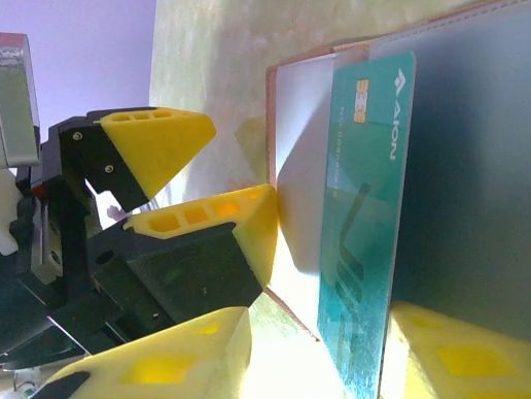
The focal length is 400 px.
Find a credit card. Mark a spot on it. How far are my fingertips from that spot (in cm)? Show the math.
Where the fingertips would meet: pixel (316, 322), depth ≈ 9.3 cm
Credit card: pixel (363, 227), depth ≈ 10.1 cm
Forward = object depth - fingertip depth = 10.1 - 9.3 = 0.8 cm
Right of the fingertips ≈ 1.2 cm
Down from the fingertips ≈ -2.1 cm
Total distance = sqrt(forward^2 + right^2 + down^2) = sqrt(0.8^2 + 1.2^2 + (-2.1)^2) = 2.5 cm
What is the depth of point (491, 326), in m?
0.089
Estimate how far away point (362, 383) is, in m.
0.101
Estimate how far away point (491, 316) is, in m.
0.089
